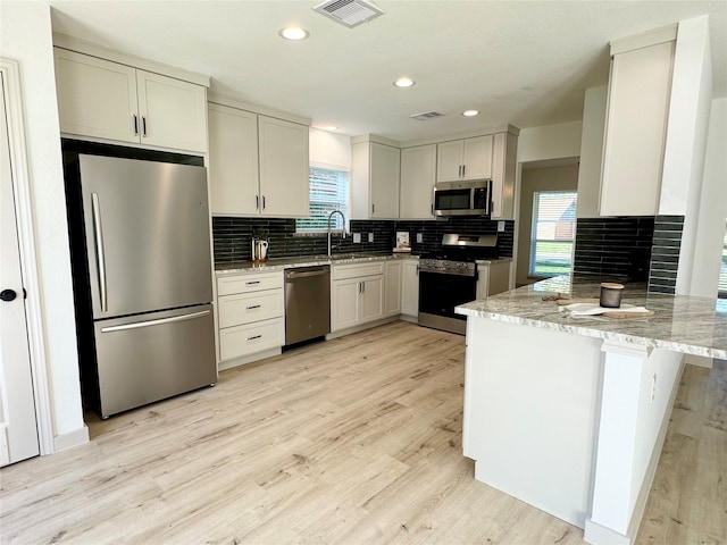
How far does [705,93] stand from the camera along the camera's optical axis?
2.53m

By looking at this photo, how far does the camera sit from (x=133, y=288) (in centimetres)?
253

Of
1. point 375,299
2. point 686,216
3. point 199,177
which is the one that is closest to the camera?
point 686,216

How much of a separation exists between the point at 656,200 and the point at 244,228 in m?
3.36

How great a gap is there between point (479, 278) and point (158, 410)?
3.27 m

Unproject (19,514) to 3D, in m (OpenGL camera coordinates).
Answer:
(-1.52, -1.07, -1.73)

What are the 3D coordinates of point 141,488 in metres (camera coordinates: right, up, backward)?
(-1.08, -1.05, -1.90)

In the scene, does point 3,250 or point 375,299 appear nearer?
point 3,250

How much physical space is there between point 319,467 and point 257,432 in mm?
546

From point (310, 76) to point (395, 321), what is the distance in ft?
10.5

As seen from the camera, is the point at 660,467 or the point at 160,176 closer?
the point at 660,467

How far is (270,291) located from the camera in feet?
11.9

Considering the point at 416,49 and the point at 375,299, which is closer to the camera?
the point at 416,49

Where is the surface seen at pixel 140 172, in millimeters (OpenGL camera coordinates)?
(-1421, 640, -2492)

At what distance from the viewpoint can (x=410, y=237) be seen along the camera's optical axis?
5609 mm

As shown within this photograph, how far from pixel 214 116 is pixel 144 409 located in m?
2.35

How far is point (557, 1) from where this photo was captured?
1897mm

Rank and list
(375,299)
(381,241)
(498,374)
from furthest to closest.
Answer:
(381,241) > (375,299) > (498,374)

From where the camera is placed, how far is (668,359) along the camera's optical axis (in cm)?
215

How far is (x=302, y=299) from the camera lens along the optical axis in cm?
389

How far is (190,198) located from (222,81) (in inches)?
38.9

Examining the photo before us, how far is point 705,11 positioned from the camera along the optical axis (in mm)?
1979

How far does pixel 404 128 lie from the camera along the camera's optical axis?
4.49 m
